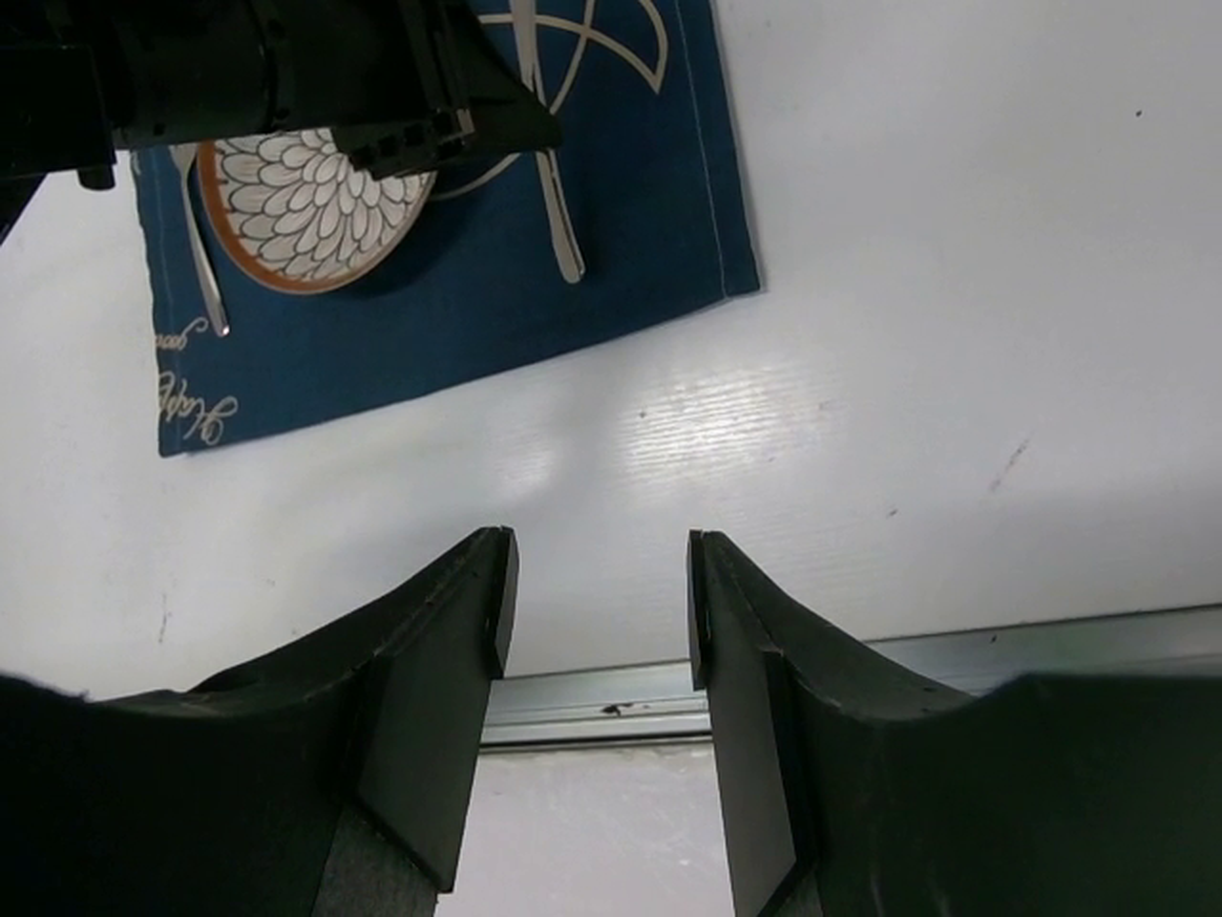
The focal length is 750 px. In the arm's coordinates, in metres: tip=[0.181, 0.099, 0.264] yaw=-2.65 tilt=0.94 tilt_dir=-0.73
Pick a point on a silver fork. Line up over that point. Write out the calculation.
Silver fork: pixel (575, 266)
Spot straight below the gripper: (836, 485)
Offset right in the picture ≈ -0.140 m
Offset up in the picture ≈ 0.120 m
Picture right, in the arm's axes = (cos(yaw), sin(yaw)) = (cos(-2.65), sin(-2.65)) = (-0.882, -0.472)
Picture up, in the arm's axes = (-sin(yaw), cos(yaw)) = (0.472, -0.882)
Move = offset right × picture right + offset up × picture up = -0.140 × (-0.882, -0.472) + 0.120 × (0.472, -0.882) = (0.180, -0.040) m
Target = tip + move = (0.181, 0.099) + (0.180, -0.040) = (0.361, 0.059) m
Length of the move = √(0.180² + (-0.040)²) = 0.184 m
Lined up before the move (within 0.02 m)? 0.184 ≥ 0.02, so no
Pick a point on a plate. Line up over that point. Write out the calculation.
Plate: pixel (302, 220)
Spot straight below the gripper: (836, 485)
Offset right in the picture ≈ -0.344 m
Offset up in the picture ≈ 0.171 m
Picture right, in the arm's axes = (cos(yaw), sin(yaw)) = (cos(-2.65), sin(-2.65)) = (-0.882, -0.472)
Picture up, in the arm's axes = (-sin(yaw), cos(yaw)) = (0.472, -0.882)
Move = offset right × picture right + offset up × picture up = -0.344 × (-0.882, -0.472) + 0.171 × (0.472, -0.882) = (0.384, 0.012) m
Target = tip + move = (0.181, 0.099) + (0.384, 0.012) = (0.565, 0.111) m
Length of the move = √(0.384² + 0.012²) = 0.384 m
Lined up before the move (within 0.02 m)? 0.384 ≥ 0.02, so no
